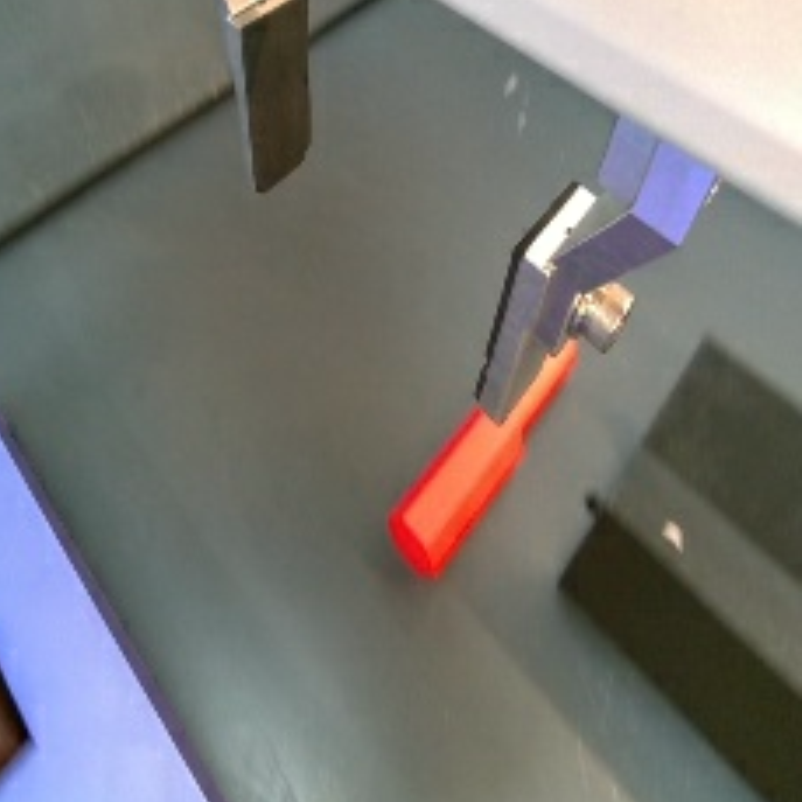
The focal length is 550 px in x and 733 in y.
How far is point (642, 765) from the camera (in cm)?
17.2
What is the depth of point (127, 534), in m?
0.208
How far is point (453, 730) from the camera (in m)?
0.177
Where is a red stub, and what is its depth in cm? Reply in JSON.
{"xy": [464, 478], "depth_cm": 19.7}
